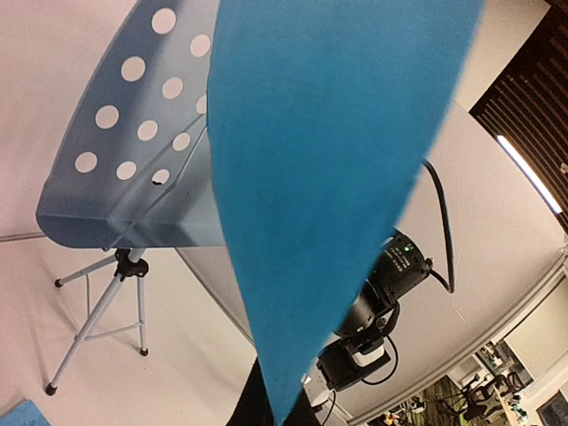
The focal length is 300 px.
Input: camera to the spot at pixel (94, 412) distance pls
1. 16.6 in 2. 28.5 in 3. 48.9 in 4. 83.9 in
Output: 1
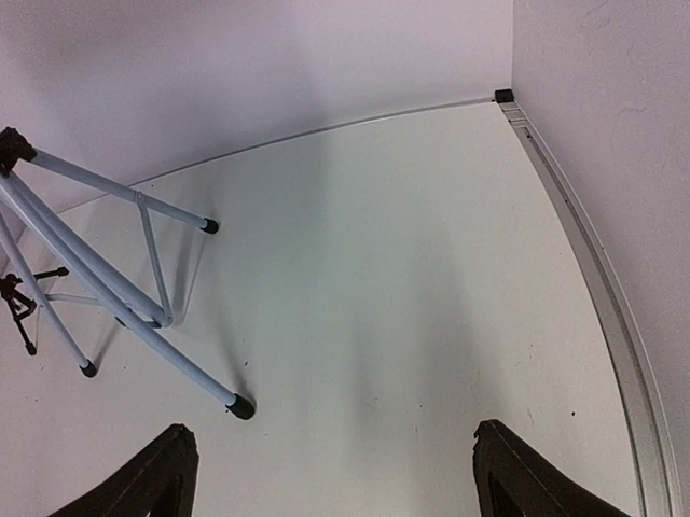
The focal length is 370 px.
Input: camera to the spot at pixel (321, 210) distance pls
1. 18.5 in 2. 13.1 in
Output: 1
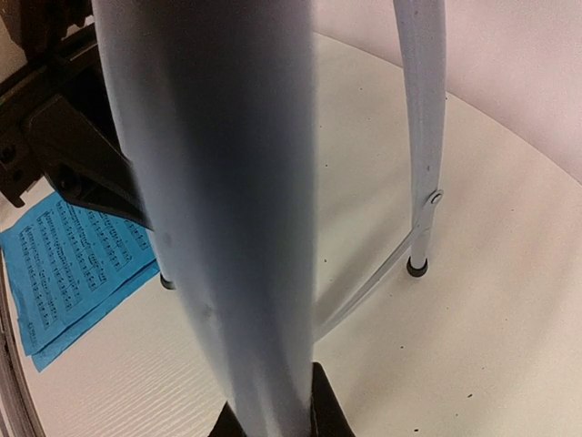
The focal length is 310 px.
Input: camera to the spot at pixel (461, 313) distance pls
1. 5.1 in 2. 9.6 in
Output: 2
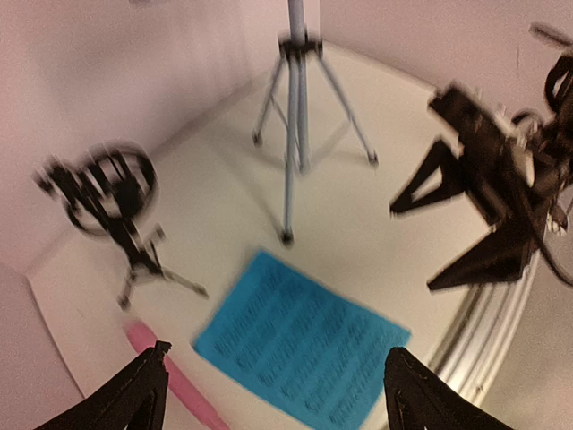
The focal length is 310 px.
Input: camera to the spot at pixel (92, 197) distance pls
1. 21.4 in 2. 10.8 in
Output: 2
